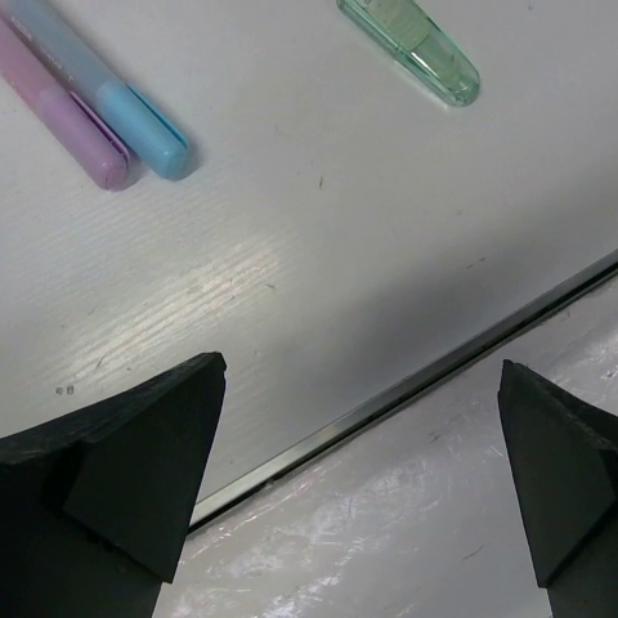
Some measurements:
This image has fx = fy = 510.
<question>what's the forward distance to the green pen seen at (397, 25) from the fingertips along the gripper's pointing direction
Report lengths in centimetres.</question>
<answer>18.4 centimetres</answer>
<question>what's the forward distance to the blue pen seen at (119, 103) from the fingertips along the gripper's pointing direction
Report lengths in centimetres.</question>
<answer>13.5 centimetres</answer>
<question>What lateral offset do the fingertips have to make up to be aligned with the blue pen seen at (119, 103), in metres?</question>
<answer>0.113 metres to the left</answer>
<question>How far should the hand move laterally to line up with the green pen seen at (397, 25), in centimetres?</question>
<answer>1.4 centimetres to the right</answer>
